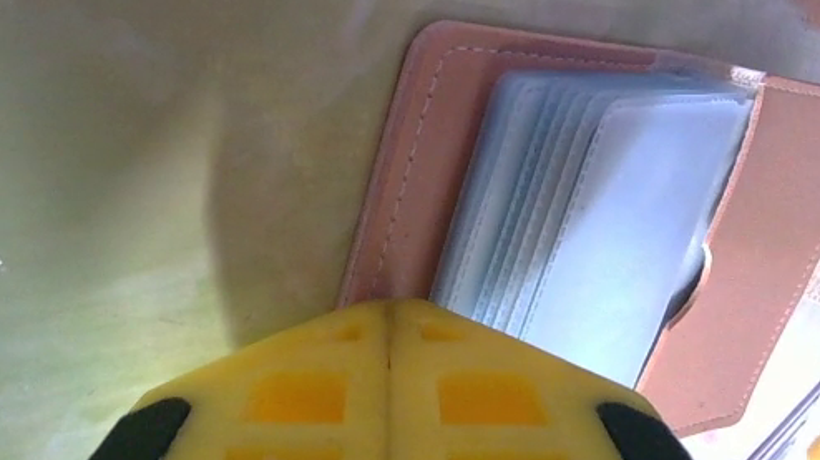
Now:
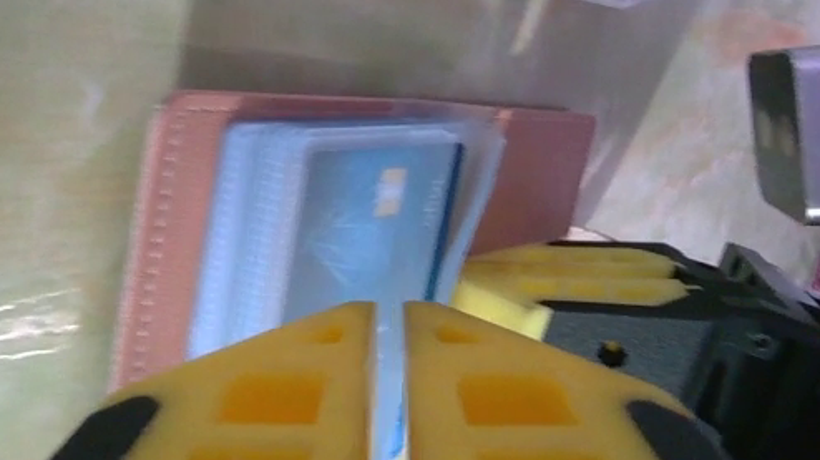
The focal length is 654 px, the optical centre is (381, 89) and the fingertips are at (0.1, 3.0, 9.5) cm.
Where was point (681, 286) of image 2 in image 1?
out of view
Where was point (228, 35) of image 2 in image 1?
out of view
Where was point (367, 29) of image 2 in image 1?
out of view
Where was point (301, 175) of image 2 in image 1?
[587, 149]
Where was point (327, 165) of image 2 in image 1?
[616, 138]
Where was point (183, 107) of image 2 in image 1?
[451, 38]
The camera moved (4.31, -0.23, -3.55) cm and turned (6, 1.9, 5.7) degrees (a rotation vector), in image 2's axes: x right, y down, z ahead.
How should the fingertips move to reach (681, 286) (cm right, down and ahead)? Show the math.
In image 1: out of view, so can't triangulate
Depth ~ 16.1 cm
Right of the camera = (x - centre x) * depth / focal length = (681 - 381) * 16.1 / 654 = 7.4 cm
Down from the camera = (y - centre y) * depth / focal length = (286 - 89) * 16.1 / 654 = 4.8 cm
From the fingertips = (right, down, depth) - fingertips = (7.4, 4.8, 16.1) - (0.1, 3.0, 9.5) = (7.3, 1.8, 6.6) cm
Would the fingertips close on that exact spot? no
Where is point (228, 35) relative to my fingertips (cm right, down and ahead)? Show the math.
In image 1: out of view, so can't triangulate
Depth ~ 12.5 cm
Right of the camera = (x - centre x) * depth / focal length = (228 - 381) * 12.5 / 654 = -2.9 cm
Down from the camera = (y - centre y) * depth / focal length = (35 - 89) * 12.5 / 654 = -1.0 cm
From the fingertips = (right, down, depth) - fingertips = (-2.9, -1.0, 12.5) - (0.1, 3.0, 9.5) = (-3.0, -4.0, 3.0) cm
Would the fingertips close on that exact spot? no
